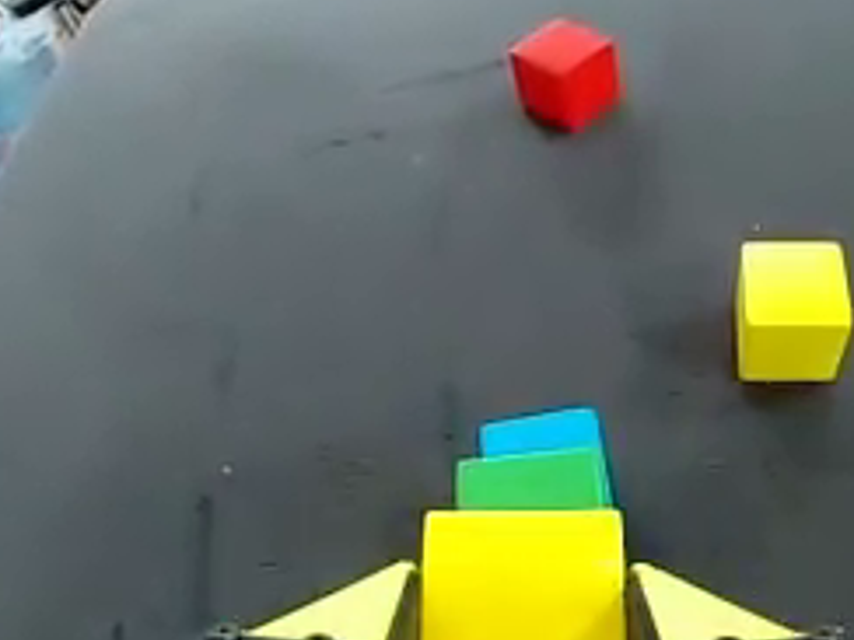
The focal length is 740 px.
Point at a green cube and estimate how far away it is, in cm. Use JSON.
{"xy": [561, 480], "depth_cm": 14.5}
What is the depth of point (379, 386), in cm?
23.7
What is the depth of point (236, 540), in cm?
21.1
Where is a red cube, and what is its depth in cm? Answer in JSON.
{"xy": [568, 68], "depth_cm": 27.3}
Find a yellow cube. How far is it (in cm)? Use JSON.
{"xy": [523, 620], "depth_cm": 10.4}
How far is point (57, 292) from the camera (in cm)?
29.6
